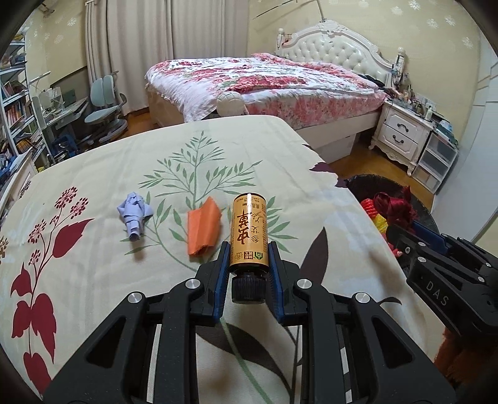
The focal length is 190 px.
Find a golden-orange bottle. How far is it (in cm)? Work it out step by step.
Position in the image: (249, 230)
Opposite edges: (230, 248), (267, 247)
Span in the image = √((267 - 230)² + (248 - 247)²) = 37 px
Actual span ≈ 2.2 cm
Depth = focal length × actual span / span in the image = 190 × 2.2 / 37 = 11.3 cm
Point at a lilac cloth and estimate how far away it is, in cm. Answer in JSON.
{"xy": [133, 209], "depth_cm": 17.9}
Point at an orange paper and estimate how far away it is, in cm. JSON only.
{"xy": [204, 225], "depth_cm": 17.1}
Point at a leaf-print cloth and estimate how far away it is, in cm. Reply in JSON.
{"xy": [322, 230], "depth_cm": 19.7}
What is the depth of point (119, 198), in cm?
21.9
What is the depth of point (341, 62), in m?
1.678
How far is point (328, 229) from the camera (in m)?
0.198
